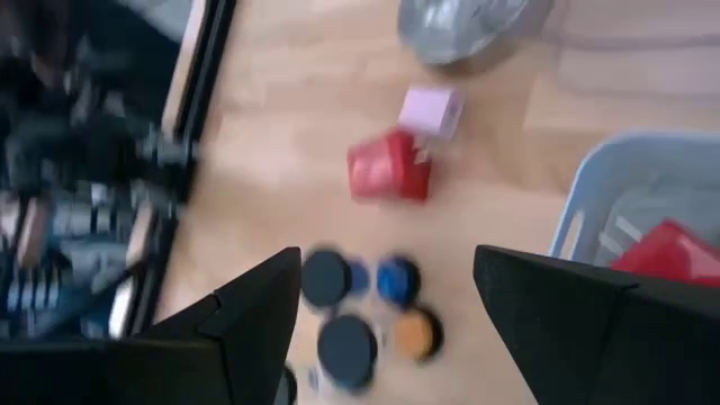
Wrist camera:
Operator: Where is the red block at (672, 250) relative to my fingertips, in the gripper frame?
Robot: right by 15.6 cm, down by 3.6 cm, forward by 7.5 cm
